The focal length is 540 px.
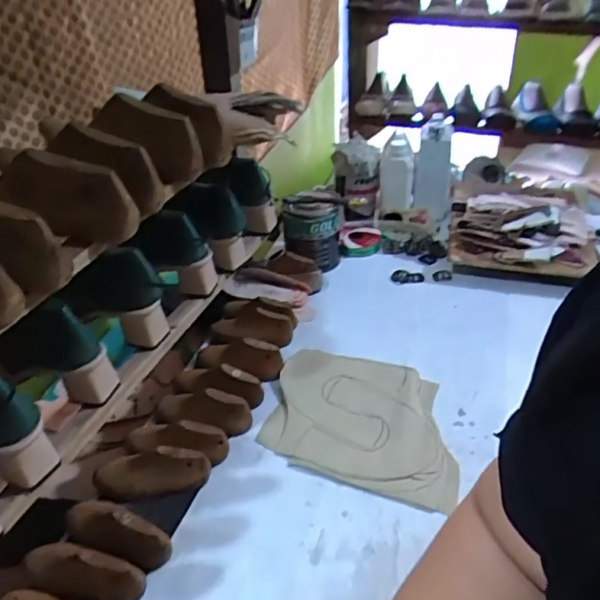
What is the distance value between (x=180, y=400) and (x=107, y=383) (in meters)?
0.119

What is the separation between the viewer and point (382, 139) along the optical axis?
150.2 centimetres

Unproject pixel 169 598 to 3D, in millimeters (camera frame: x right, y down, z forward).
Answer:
(-136, 313, 567)

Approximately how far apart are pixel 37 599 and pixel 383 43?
1.424m

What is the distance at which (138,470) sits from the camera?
646 millimetres

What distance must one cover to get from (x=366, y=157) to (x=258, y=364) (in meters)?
0.584

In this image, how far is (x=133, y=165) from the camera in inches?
22.74

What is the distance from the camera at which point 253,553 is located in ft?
1.969

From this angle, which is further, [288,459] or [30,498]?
[288,459]

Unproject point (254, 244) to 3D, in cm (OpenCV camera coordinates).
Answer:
(-8.0, -9.8, 95.5)

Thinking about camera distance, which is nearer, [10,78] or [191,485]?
[191,485]

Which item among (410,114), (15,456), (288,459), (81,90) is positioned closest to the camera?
(15,456)

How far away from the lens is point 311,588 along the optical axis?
56.2 cm

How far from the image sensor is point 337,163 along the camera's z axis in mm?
1147

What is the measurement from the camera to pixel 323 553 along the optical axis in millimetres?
584

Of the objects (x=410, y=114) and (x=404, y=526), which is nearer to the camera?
(x=404, y=526)

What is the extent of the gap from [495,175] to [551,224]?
62.9cm

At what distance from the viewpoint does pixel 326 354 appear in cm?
85.3

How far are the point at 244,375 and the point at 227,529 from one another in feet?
0.689

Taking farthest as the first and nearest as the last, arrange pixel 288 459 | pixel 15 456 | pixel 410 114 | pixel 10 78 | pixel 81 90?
pixel 410 114 → pixel 81 90 → pixel 10 78 → pixel 288 459 → pixel 15 456

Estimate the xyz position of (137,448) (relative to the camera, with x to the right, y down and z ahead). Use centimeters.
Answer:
(-20.9, 19.2, 69.8)

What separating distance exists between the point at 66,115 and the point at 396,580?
874 millimetres

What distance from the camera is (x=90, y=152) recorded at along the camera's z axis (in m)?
0.585
